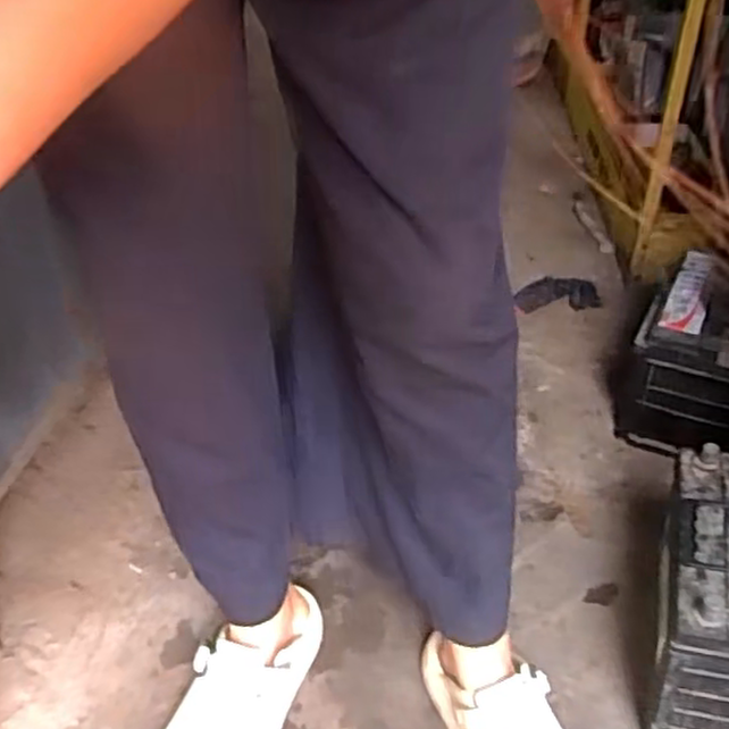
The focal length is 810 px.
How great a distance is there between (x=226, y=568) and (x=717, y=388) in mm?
642

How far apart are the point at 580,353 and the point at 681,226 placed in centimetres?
25.7

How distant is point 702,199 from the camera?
1.260m

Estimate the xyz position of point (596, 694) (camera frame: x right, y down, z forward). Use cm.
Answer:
(24.0, 34.1, 80.2)

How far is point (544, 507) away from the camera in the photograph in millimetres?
1031

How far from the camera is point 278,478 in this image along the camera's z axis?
2.381ft

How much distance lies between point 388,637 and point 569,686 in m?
0.198

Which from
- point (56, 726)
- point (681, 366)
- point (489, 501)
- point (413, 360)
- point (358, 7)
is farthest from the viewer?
point (681, 366)

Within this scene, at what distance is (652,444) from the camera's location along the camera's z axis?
107.5 cm

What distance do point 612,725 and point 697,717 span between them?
0.107m

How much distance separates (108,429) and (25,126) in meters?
0.782

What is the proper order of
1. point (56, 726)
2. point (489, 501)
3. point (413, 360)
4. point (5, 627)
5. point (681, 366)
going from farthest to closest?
point (681, 366), point (5, 627), point (56, 726), point (489, 501), point (413, 360)

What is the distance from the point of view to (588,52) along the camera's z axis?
1.763 metres

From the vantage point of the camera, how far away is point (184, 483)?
2.178 feet

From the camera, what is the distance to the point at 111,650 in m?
0.854

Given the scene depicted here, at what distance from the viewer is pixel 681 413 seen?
101.6 centimetres

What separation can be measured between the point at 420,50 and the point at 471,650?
0.514m

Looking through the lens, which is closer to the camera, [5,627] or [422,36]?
[422,36]

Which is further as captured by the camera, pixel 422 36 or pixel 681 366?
pixel 681 366

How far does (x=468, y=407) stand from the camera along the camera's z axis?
58.6cm

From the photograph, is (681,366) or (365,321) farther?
(681,366)

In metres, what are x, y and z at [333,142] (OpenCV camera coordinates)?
(-0.017, -0.130, 0.493)

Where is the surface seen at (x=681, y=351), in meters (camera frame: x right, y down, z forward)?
(0.403, -0.016, 1.007)
